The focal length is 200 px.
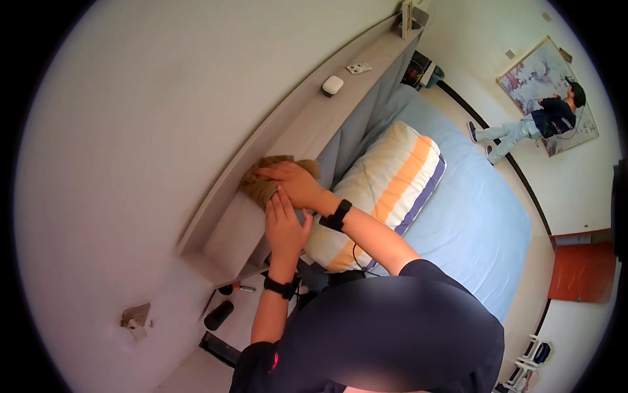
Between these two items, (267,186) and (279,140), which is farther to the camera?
(279,140)

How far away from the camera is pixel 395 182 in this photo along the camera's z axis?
807 millimetres

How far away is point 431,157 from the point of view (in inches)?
32.54

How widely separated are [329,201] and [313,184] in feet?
0.165

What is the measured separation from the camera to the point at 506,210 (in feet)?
3.662

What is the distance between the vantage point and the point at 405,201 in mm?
825

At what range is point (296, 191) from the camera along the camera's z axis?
417 mm

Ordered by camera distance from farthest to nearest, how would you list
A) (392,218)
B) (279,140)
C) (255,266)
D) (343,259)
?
(392,218)
(343,259)
(255,266)
(279,140)

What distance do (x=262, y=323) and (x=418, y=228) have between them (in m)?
0.881

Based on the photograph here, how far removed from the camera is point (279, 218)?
0.396 meters

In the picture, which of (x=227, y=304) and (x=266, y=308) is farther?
(x=227, y=304)

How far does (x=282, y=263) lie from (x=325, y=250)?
363 millimetres

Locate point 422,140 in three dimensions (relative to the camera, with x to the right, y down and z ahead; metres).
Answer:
(0.478, -0.329, 0.823)

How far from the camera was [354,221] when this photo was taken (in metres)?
0.407

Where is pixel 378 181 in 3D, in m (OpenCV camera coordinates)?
(0.242, -0.121, 0.808)

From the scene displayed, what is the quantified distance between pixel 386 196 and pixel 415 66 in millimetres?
1128

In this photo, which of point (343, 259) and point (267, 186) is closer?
point (267, 186)

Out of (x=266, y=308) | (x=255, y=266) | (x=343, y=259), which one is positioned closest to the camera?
(x=266, y=308)

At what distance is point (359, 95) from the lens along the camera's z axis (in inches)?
19.80

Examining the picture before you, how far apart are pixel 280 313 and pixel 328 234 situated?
0.396m

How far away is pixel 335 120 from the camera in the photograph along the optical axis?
48.6 cm

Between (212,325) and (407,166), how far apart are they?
1045mm

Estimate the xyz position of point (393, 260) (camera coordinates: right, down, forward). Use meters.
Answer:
(0.139, 0.094, 0.359)
